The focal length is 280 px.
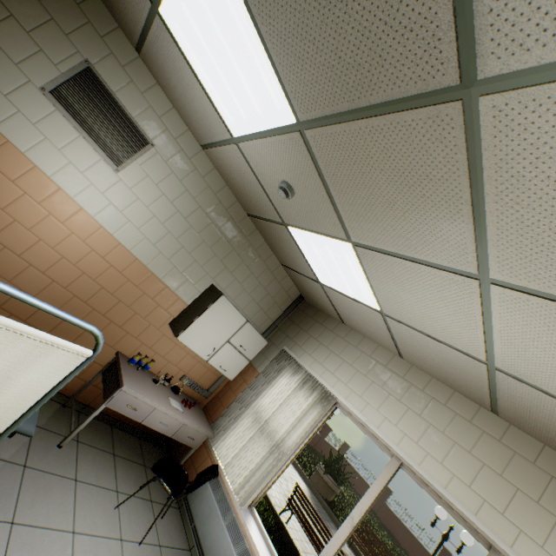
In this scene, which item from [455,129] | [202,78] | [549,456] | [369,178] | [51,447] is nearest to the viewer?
[455,129]

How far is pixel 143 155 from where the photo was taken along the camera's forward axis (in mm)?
3061

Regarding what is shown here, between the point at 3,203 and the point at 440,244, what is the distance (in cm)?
367

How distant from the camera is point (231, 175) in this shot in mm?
3244

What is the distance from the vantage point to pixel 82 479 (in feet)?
9.18

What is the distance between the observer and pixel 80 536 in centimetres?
235

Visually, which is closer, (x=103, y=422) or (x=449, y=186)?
(x=449, y=186)

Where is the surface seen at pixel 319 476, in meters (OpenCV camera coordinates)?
(1.89, 9.07, 12.70)

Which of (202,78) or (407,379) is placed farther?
(407,379)

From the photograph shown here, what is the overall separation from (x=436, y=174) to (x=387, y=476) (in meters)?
3.03

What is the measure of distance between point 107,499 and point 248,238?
3353mm

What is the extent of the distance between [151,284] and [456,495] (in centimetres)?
383

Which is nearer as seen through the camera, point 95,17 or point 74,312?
point 95,17

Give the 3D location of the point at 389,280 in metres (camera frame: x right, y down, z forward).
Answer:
(0.93, 0.02, 2.31)

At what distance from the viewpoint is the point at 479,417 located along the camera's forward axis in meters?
2.75

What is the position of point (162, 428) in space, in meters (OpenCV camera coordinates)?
(-1.43, 1.86, 3.43)

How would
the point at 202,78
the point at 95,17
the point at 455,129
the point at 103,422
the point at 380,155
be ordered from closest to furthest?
the point at 455,129 < the point at 380,155 < the point at 202,78 < the point at 95,17 < the point at 103,422

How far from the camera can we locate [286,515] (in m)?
7.80

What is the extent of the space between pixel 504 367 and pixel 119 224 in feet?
12.5

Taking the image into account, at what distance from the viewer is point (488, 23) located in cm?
82

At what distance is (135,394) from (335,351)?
262cm

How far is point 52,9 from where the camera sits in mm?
2389

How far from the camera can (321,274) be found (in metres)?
3.43
